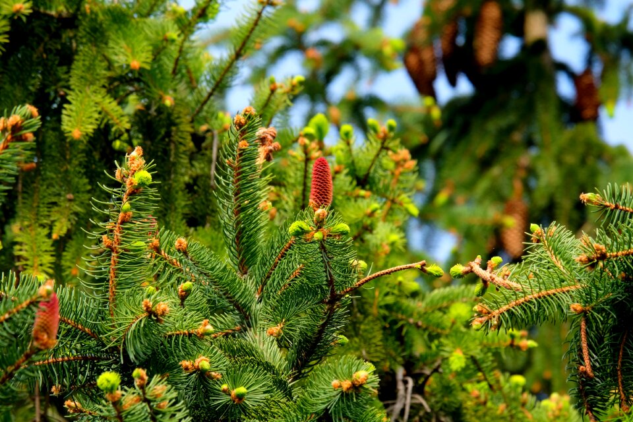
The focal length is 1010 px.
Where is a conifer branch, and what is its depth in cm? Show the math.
Position in the image: (525, 301)
Endpoints: (472, 322), (579, 284)
Span in pixels = √((579 − 472)² + (322 − 284)²) = 114 px
True span ≈ 10.6 cm
Depth = focal length × true span / span in pixels = 1010 × 10.6 / 114 = 93.9 cm
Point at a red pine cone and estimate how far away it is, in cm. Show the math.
Position in the image: (46, 324)
Endpoints: (41, 349), (53, 293)
Span in pixels = √((53 − 41)² + (349 − 293)²) = 57 px
True span ≈ 4.4 cm
Depth = focal length × true span / span in pixels = 1010 × 4.4 / 57 = 78.0 cm
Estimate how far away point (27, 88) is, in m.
1.27
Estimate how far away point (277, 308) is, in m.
0.96
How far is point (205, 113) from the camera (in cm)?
138.8
